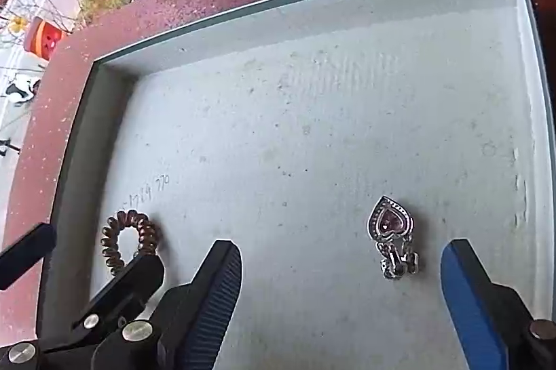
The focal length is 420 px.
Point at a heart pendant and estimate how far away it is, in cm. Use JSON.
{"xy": [394, 234], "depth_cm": 16.4}
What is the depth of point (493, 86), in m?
0.17
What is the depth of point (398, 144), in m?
0.18
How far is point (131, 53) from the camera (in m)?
0.26
